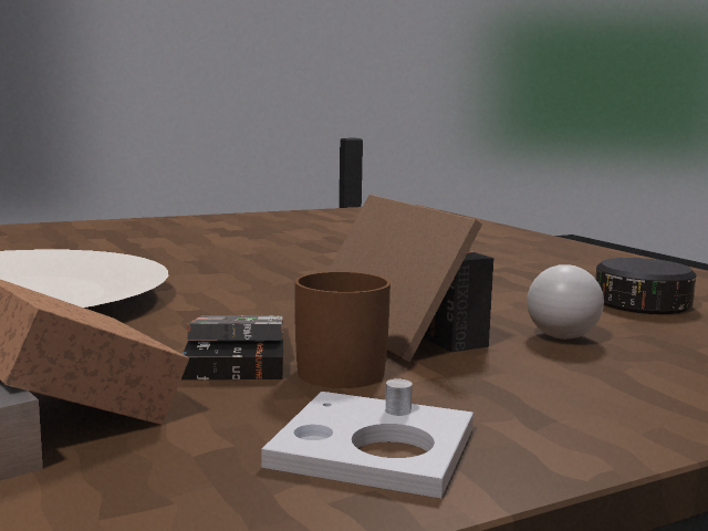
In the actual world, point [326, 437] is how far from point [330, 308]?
3.7 inches.
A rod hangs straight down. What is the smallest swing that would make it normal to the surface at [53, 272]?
13 deg.
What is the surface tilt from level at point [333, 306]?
90 deg.
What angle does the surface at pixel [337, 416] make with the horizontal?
0 deg.
